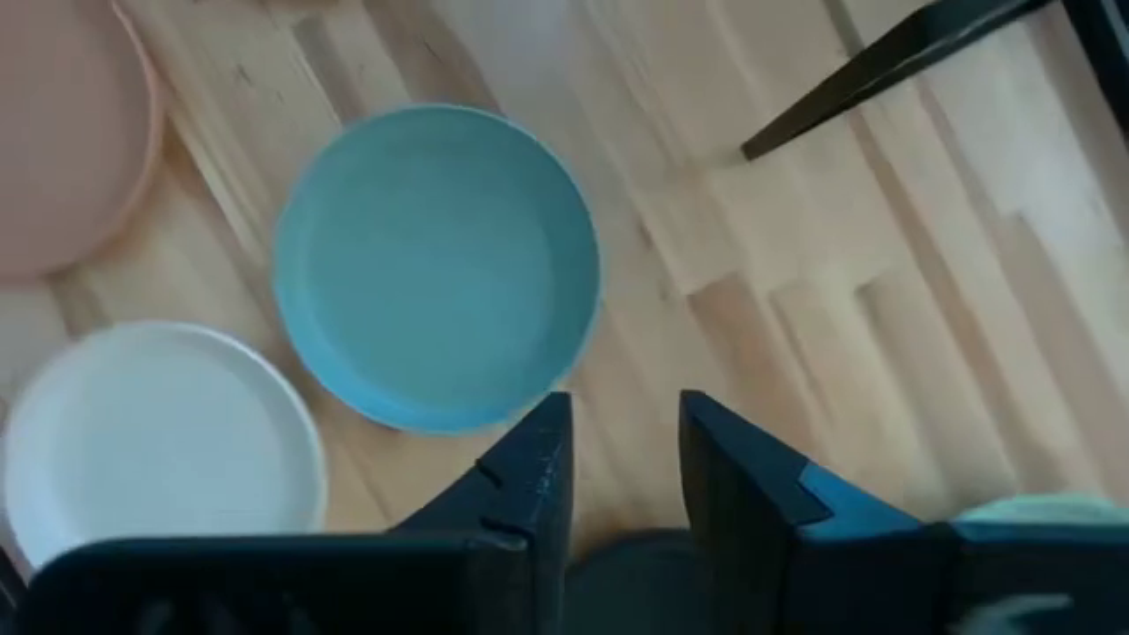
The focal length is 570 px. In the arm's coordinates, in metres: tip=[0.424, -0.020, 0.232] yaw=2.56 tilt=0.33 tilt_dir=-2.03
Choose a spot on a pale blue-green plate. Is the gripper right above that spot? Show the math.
Pale blue-green plate: pixel (436, 256)
Where the gripper would land: (608, 334)
Error right in the picture ~ -0.102 m
Error up in the picture ~ 0.046 m
Picture right, in the arm's axes = (cos(yaw), sin(yaw)) = (cos(2.56), sin(2.56)) = (-0.836, 0.549)
Picture up, in the arm's axes = (-sin(yaw), cos(yaw)) = (-0.549, -0.836)
Move = error right * picture right + error up * picture up = -0.102 * (-0.836, 0.549) + 0.046 * (-0.549, -0.836) = (0.060, -0.094) m
New position = tip + move = (0.424, -0.020) + (0.060, -0.094) = (0.484, -0.114) m
Distance to move = sqrt(0.060**2 + (-0.094)**2) = 0.112 m
Lined up (within 0.02 m)? 0.112 >= 0.02, so no
